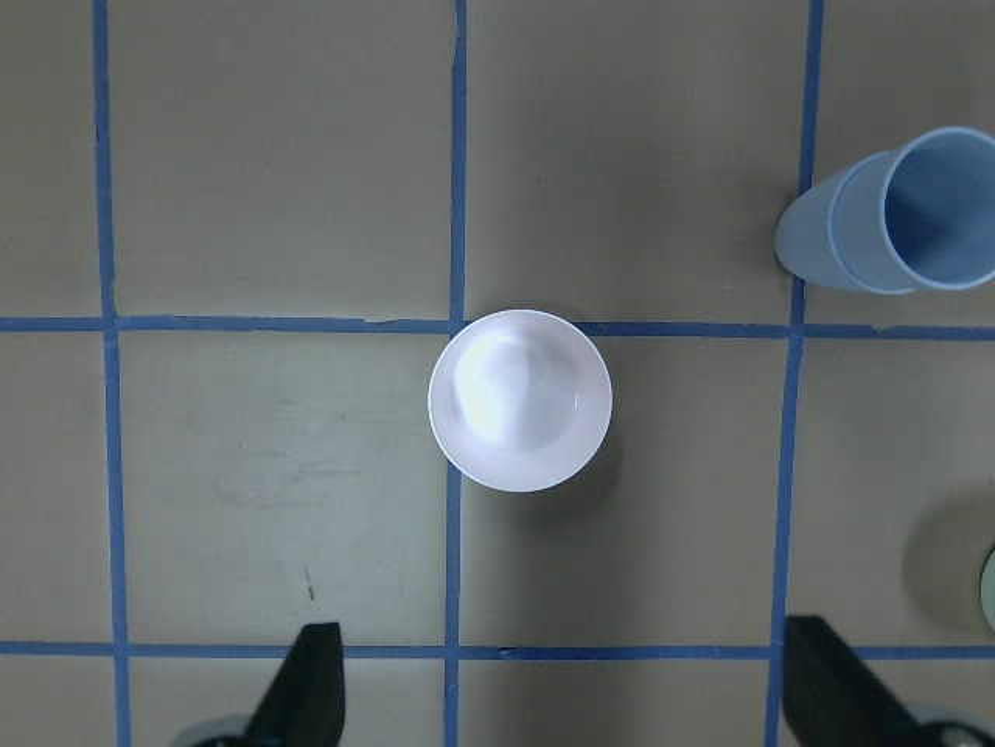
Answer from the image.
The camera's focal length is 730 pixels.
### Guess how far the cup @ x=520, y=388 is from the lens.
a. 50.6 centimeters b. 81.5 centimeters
a

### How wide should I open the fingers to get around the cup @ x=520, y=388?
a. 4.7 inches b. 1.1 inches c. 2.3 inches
a

